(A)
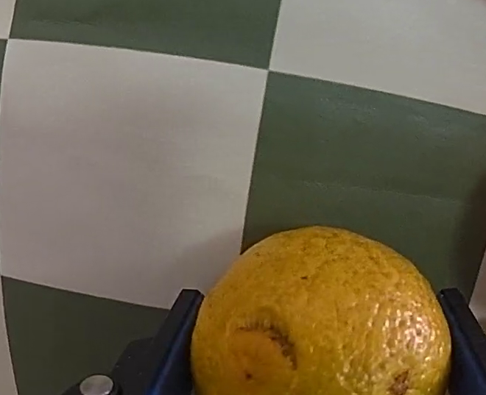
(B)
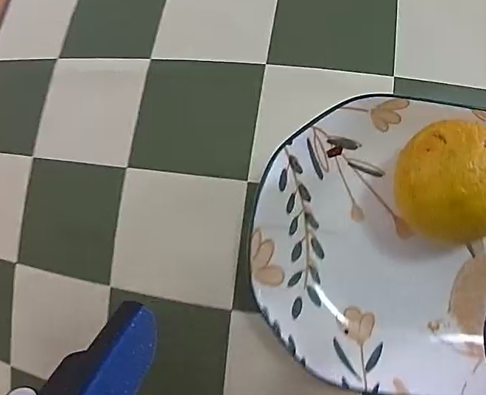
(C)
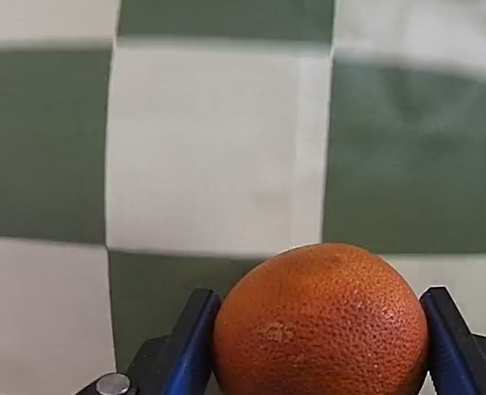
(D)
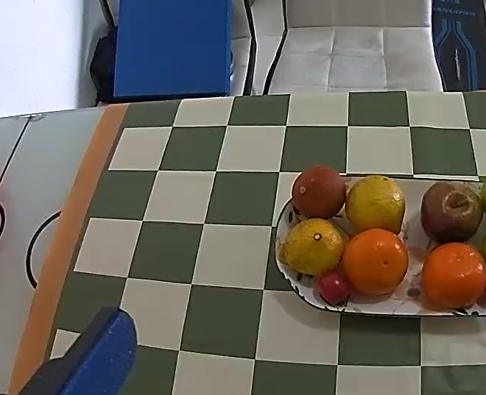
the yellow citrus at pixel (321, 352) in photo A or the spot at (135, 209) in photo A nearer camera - The yellow citrus at pixel (321, 352) in photo A
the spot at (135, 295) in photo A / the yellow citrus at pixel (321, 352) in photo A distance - 0.08 m
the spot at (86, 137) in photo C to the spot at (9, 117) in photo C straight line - 0.04 m
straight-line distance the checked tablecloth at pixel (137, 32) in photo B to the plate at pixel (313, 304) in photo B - 0.21 m
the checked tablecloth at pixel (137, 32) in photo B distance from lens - 0.30 m
